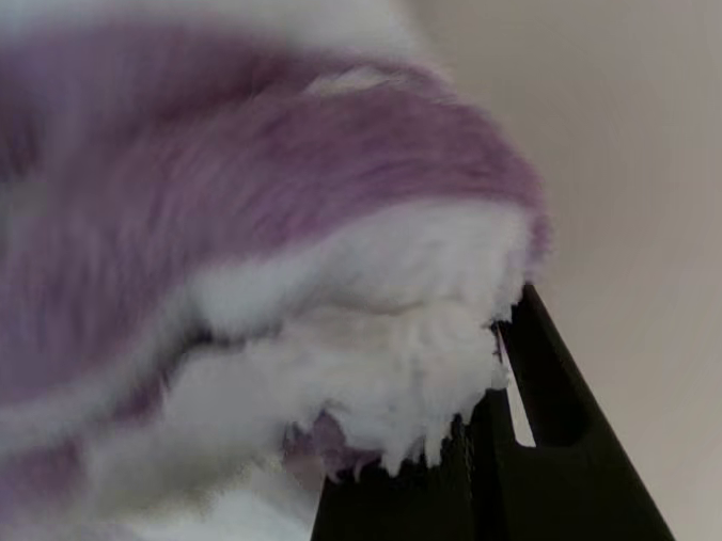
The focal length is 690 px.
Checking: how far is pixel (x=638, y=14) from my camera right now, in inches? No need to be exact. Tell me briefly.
Pixel (x=638, y=14) sits 5 inches from the camera.
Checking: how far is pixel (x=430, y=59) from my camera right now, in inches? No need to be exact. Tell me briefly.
Pixel (x=430, y=59) sits 5 inches from the camera.
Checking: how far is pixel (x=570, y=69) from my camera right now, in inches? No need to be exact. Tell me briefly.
Pixel (x=570, y=69) sits 5 inches from the camera.
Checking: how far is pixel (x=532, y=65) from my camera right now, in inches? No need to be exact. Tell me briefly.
Pixel (x=532, y=65) sits 5 inches from the camera.
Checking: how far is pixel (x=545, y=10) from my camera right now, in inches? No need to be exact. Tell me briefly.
Pixel (x=545, y=10) sits 5 inches from the camera.
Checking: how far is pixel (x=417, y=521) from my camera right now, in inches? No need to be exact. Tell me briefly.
Pixel (x=417, y=521) sits 3 inches from the camera.
